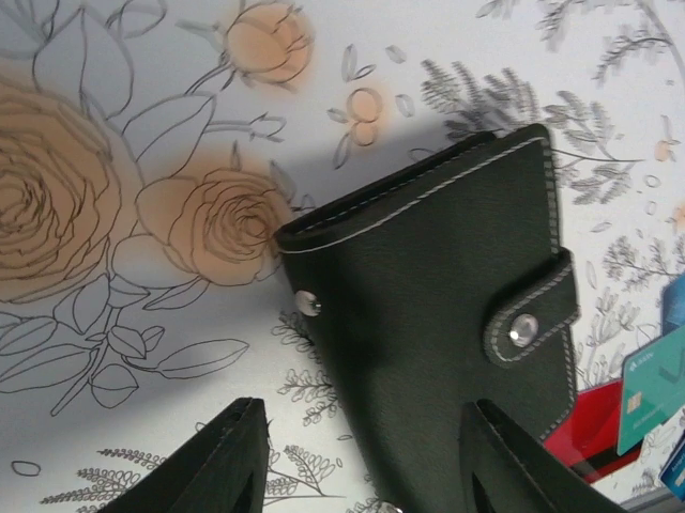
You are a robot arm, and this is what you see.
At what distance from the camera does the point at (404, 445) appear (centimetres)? Roughly 11.9 centimetres from the viewpoint.
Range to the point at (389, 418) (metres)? Approximately 0.114 metres.
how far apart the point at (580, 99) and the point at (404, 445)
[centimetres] Close to 12.1 centimetres.
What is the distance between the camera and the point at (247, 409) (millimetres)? 88 millimetres.
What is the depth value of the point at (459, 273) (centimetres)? It's roughly 11.3 centimetres from the lens.
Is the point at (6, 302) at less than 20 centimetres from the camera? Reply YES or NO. YES
